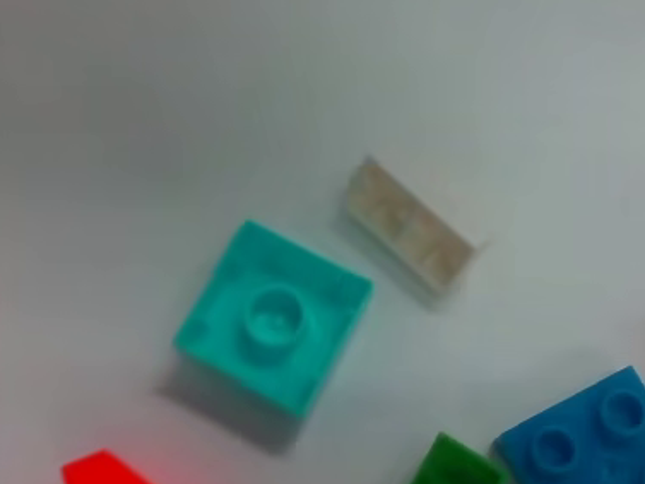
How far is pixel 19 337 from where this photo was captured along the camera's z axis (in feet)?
0.749

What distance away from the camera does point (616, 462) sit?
20.4 cm

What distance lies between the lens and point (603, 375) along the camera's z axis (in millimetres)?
221

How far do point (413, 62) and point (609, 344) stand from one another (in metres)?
0.079

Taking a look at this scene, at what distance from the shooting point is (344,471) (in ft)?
0.712

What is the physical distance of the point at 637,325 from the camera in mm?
224

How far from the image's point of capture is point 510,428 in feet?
0.717

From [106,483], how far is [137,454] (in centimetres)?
1.6

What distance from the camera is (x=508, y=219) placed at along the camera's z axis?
9.14 inches

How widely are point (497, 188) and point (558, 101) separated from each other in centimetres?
2.6

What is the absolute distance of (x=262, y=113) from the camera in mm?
242

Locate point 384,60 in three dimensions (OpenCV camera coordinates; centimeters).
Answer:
(1.4, -4.3, 24.5)

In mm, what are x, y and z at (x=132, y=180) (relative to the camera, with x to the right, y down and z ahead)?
(-43, -14, 238)

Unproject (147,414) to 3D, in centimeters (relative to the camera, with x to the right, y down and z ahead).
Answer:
(-3.7, 3.7, 22.2)

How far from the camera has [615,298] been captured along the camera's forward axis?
0.741ft

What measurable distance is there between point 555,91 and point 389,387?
79 mm

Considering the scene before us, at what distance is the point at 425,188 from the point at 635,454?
0.224ft
